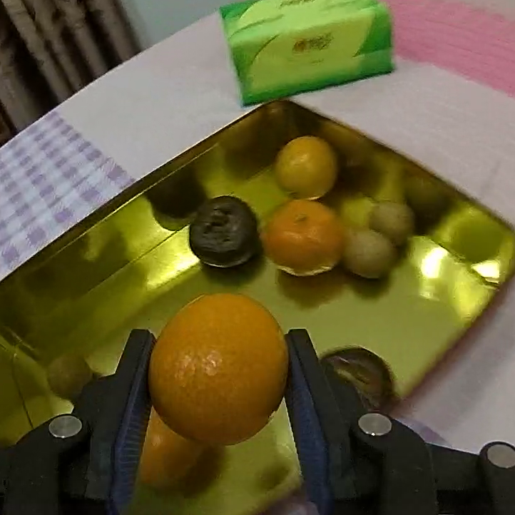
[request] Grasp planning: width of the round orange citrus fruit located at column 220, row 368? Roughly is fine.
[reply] about 3 cm
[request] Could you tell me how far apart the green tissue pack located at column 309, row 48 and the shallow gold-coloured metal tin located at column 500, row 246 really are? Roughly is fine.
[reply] about 22 cm
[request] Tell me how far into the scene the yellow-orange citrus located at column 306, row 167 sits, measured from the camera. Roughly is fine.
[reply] about 24 cm
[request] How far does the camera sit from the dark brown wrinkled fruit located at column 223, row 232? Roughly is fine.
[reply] about 24 cm
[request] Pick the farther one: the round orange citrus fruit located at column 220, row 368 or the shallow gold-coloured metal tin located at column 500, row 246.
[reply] the shallow gold-coloured metal tin
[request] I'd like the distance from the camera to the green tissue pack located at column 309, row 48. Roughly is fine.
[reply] about 31 cm
